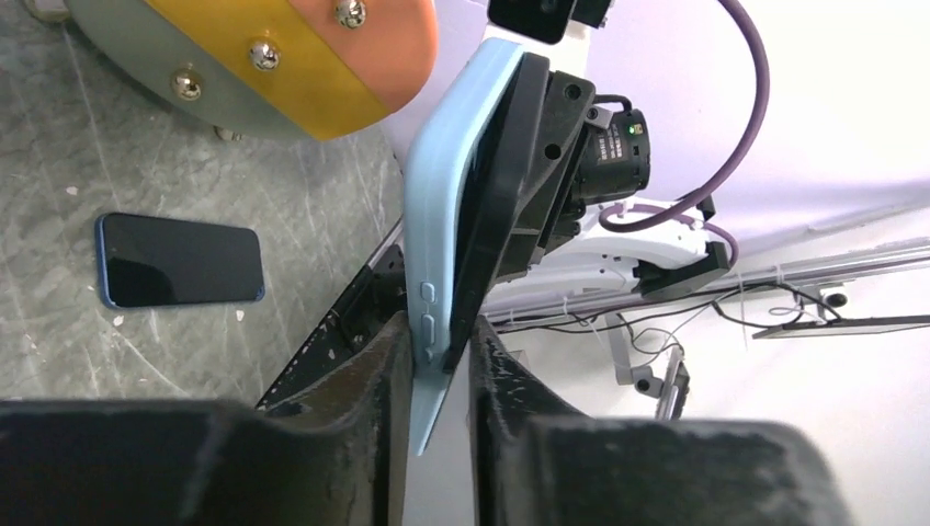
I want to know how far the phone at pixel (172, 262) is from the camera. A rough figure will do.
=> I'd estimate 38 cm.
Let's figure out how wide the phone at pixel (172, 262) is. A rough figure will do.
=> Probably around 7 cm.
